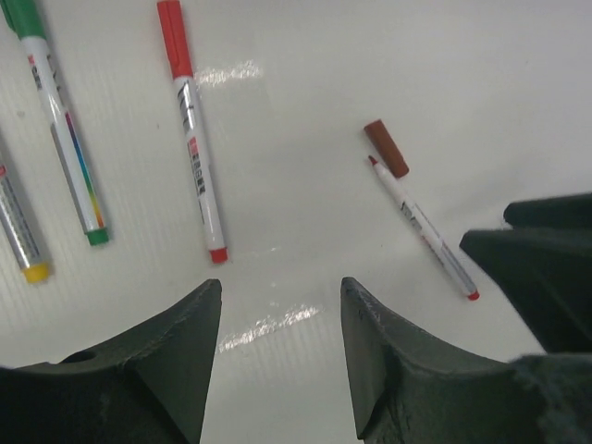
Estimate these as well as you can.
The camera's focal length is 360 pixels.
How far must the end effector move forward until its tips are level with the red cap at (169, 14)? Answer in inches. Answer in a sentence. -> For the fingertips to be even with the red cap at (169, 14), the arm must advance 4.8 in.
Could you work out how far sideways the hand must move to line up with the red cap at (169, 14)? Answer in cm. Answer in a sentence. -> The left/right displacement of the red cap at (169, 14) relative to the tool tip is 5.8 cm left.
